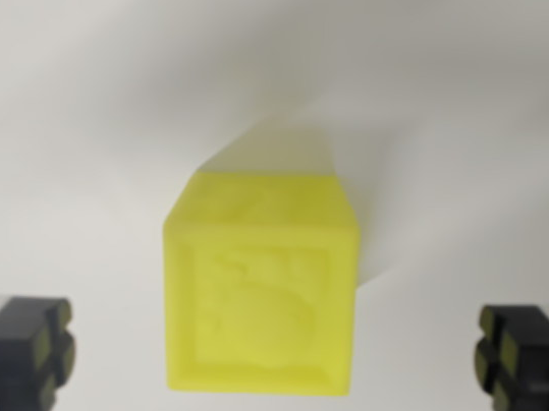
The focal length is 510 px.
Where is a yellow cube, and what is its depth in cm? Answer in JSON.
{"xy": [262, 247], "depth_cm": 14.3}
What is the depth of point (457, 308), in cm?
20.7
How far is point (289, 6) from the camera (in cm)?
17.5
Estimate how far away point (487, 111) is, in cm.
18.5
